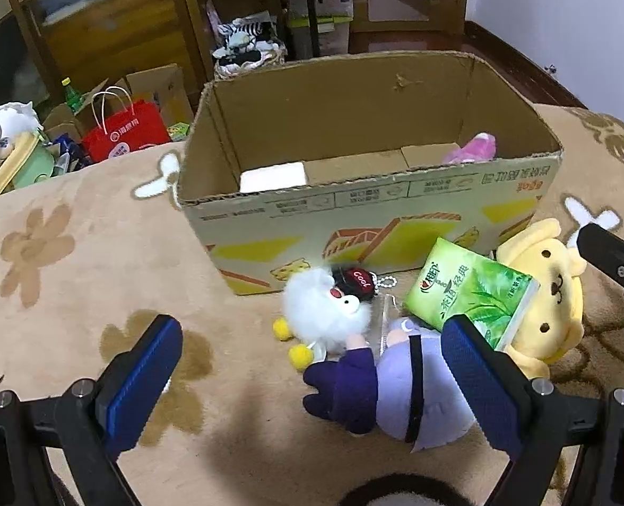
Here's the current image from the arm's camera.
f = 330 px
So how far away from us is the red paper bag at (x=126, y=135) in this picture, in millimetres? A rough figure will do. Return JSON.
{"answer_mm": 744}
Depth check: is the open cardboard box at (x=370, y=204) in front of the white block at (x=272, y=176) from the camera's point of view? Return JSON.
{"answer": true}
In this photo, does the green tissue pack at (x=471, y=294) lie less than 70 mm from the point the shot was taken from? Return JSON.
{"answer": false}
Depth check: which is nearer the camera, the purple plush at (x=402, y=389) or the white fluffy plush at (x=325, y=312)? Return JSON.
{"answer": "purple plush"}
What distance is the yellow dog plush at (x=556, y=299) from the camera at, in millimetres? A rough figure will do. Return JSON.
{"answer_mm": 159}
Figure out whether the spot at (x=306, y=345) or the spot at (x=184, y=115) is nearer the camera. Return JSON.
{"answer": "spot at (x=306, y=345)"}
